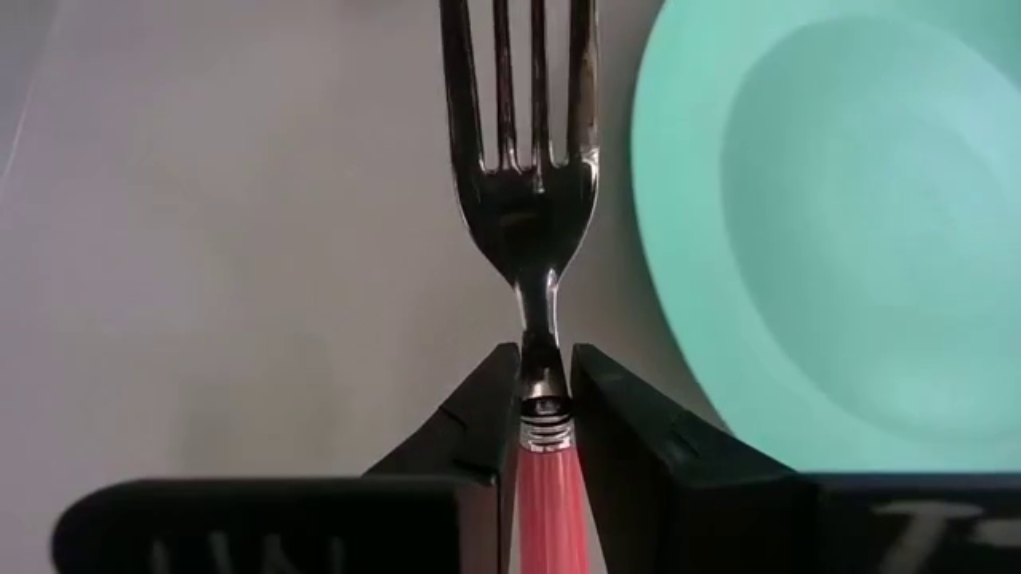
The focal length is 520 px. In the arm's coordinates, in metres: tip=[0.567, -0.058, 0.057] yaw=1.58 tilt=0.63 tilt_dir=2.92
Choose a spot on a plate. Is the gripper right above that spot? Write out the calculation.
Plate: at (830, 209)
Spot straight below the gripper: (555, 374)
Gap right in the picture ≈ 0.125 m
Gap up in the picture ≈ 0.068 m
Picture right, in the arm's axes = (cos(yaw), sin(yaw)) = (cos(1.58), sin(1.58)) = (-0.009, 1.000)
Picture up, in the arm's axes = (-sin(yaw), cos(yaw)) = (-1.000, -0.009)
Move = gap right × picture right + gap up × picture up = 0.125 × (-0.009, 1.000) + 0.068 × (-1.000, -0.009) = (-0.069, 0.124) m
New position = tip + move = (0.567, -0.058) + (-0.069, 0.124) = (0.498, 0.066) m
Distance to move = √((-0.069)² + 0.124²) = 0.142 m
Lined up (within 0.02 m)? 0.142 ≥ 0.02, so no
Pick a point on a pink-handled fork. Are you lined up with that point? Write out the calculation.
Pink-handled fork: at (538, 220)
Spot straight below the gripper: (555, 374)
Gap right in the picture ≈ -0.007 m
Gap up in the picture ≈ 0.027 m
Picture right, in the arm's axes = (cos(yaw), sin(yaw)) = (cos(1.58), sin(1.58)) = (-0.009, 1.000)
Picture up, in the arm's axes = (-sin(yaw), cos(yaw)) = (-1.000, -0.009)
Move = gap right × picture right + gap up × picture up = -0.007 × (-0.009, 1.000) + 0.027 × (-1.000, -0.009) = (-0.027, -0.007) m
New position = tip + move = (0.567, -0.058) + (-0.027, -0.007) = (0.540, -0.065) m
Distance to move = √((-0.027)² + (-0.007)²) = 0.028 m
Lined up (within 0.02 m)? 0.028 ≥ 0.02, so no
